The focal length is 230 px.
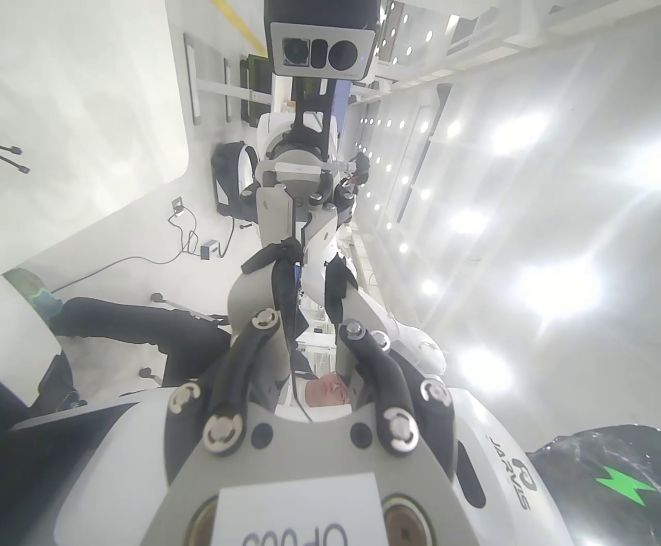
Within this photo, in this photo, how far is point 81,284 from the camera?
1019 mm

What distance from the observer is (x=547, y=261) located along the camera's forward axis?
10.473 feet

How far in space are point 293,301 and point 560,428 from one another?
4353mm

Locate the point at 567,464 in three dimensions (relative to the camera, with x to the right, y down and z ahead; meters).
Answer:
(0.418, 0.323, 0.385)

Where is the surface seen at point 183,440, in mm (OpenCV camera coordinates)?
(-37, 47, 64)

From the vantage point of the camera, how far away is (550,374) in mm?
2955

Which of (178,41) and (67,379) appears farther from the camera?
(178,41)

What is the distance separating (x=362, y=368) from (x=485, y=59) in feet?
21.004

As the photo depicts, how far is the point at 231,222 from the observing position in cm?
274.2

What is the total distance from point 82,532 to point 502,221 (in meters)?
4.985

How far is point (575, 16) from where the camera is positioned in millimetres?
3139

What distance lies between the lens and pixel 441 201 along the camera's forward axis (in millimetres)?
4961

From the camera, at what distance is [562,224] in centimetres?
311.5

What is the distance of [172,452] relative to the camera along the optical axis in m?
0.062

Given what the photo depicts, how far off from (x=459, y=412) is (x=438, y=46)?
7159 mm

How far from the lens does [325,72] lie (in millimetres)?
154

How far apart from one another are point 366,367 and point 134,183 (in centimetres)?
44.6

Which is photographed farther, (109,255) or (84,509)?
(109,255)

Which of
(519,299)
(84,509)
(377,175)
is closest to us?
(84,509)

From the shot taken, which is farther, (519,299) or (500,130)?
(500,130)

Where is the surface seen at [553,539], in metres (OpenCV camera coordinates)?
(0.267, 0.303, 0.260)

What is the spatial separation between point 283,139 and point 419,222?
586.7 centimetres

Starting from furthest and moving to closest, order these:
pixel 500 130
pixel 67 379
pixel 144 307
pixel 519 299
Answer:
pixel 500 130
pixel 519 299
pixel 144 307
pixel 67 379
